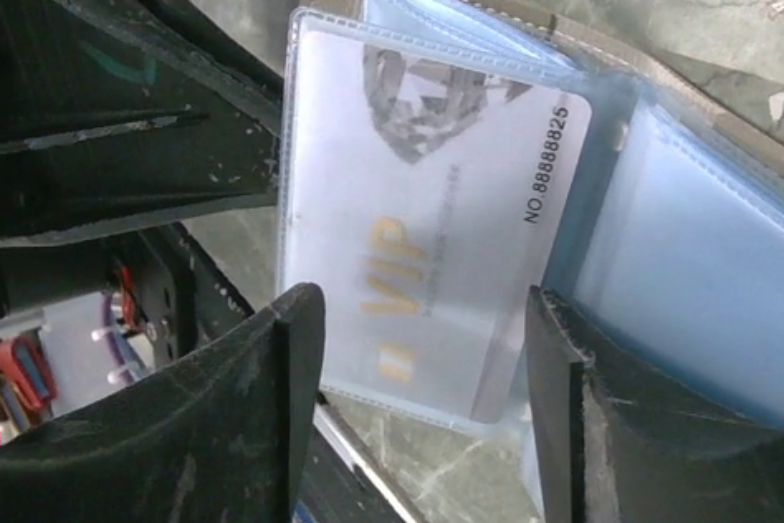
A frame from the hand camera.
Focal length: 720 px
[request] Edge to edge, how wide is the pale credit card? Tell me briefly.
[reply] That'd be about 5.3 centimeters.
